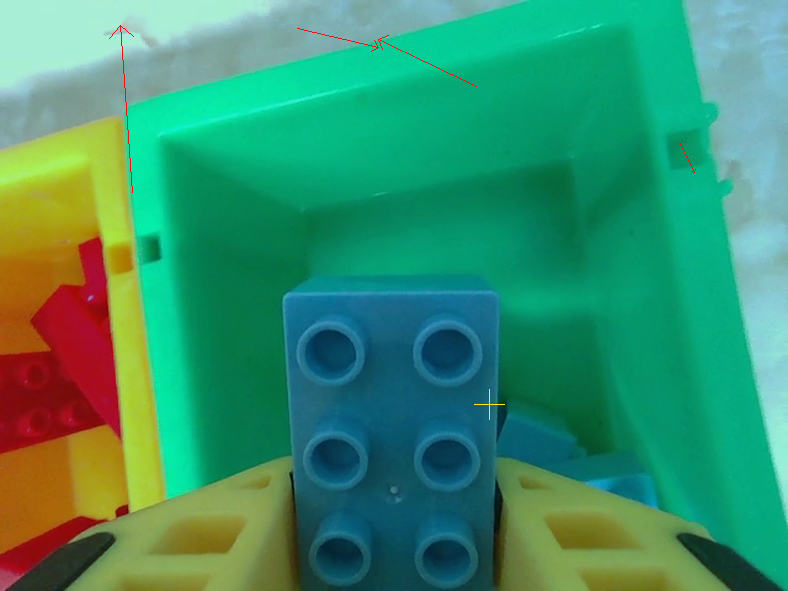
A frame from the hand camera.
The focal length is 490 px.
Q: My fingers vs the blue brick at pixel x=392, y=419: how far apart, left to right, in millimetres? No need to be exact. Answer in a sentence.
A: It comes to 1 mm to the left.
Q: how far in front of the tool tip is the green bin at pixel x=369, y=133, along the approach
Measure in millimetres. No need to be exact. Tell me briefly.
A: Looks like 58 mm.
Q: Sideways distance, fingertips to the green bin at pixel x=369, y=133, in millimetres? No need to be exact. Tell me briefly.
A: Close to 6 mm to the left.
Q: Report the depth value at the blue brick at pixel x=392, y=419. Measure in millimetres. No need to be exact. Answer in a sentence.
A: That's 72 mm.
